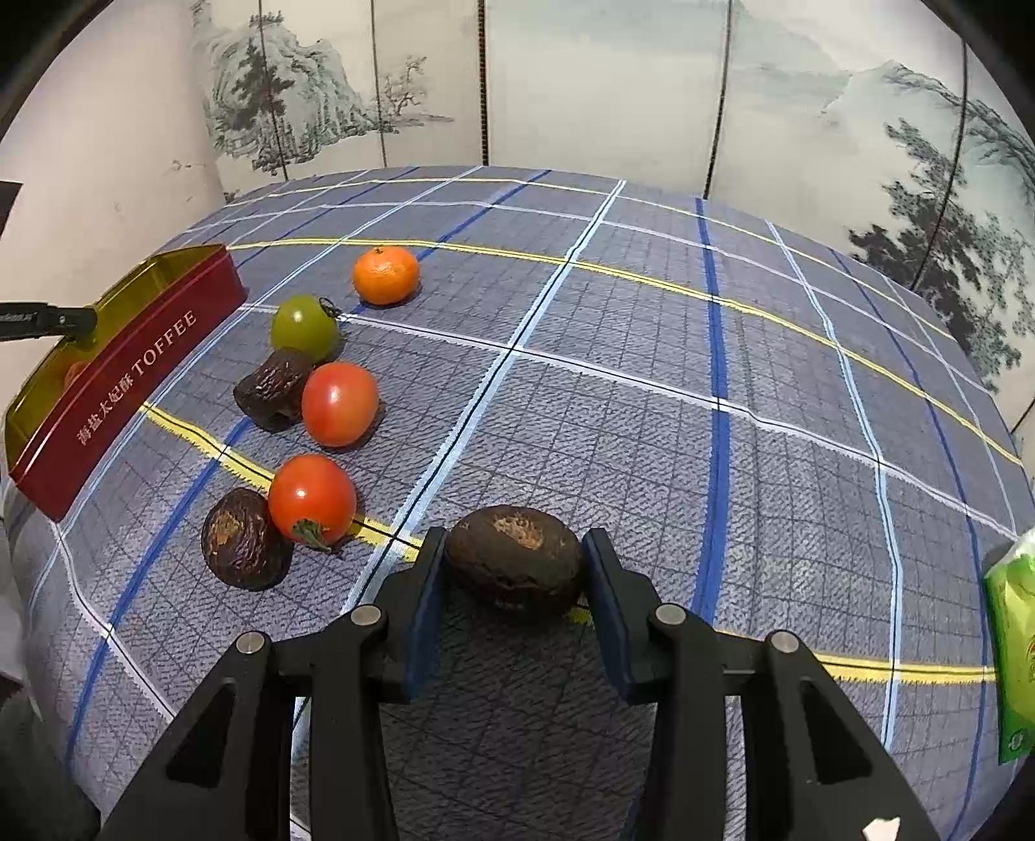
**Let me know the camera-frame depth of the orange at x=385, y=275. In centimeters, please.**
20.4

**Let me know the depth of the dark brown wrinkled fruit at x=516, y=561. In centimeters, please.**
9.6

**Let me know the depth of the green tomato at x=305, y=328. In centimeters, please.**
16.7

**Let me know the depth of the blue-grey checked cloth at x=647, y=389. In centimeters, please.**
17.5

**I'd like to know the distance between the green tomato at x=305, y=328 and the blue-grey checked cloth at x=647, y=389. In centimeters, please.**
16.5

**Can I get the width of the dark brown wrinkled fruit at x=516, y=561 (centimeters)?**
3.9

